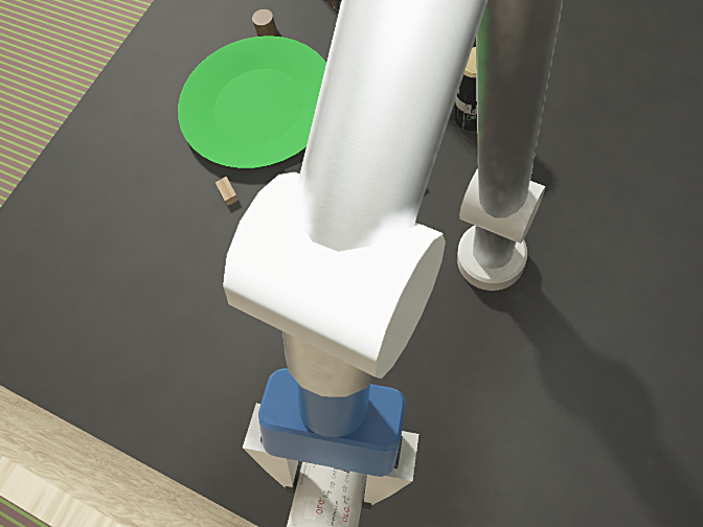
Q1. The block at pixel column 226, row 190 is how far from the camera?
A1. approximately 39.8 in

Q2. The cylinder at pixel column 264, row 23 is how far from the block at pixel column 226, row 190?
A2. approximately 12.3 in

Q3. Tell me how far into the scene the plate at pixel column 252, row 101 sits, measured from the camera.
A3. approximately 42.9 in

Q4. Okay, how far behind pixel column 346, row 111 does pixel column 302, row 433 sit?
A4. approximately 5.8 in

